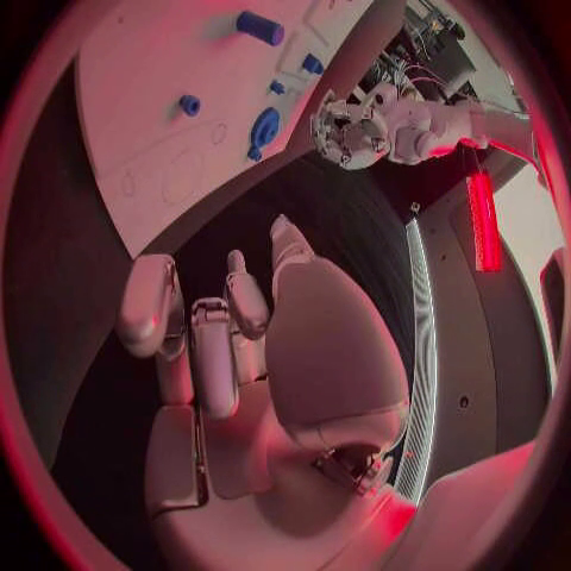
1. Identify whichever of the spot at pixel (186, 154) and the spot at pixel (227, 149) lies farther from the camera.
the spot at pixel (227, 149)
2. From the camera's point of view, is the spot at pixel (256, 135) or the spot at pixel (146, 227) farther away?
the spot at pixel (256, 135)
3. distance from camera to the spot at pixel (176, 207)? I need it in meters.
0.194 meters
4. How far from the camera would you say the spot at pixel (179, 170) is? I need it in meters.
0.156 meters
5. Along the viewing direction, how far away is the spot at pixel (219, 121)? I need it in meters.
0.158 meters
